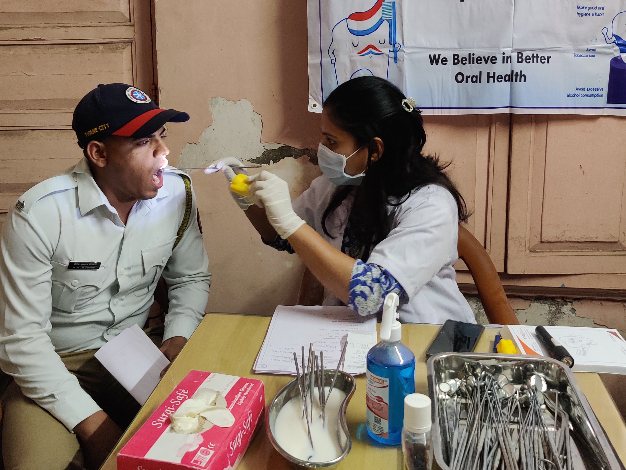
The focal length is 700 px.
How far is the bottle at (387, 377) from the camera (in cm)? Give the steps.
Edge pixels: (390, 292), (390, 445)
Physical size ≈ 22.3 cm
Size in pixels = 445 - 292 = 153 px
Distance = focal length × physical size / size in pixels = 700 × 22.3 / 153 = 102.0 cm
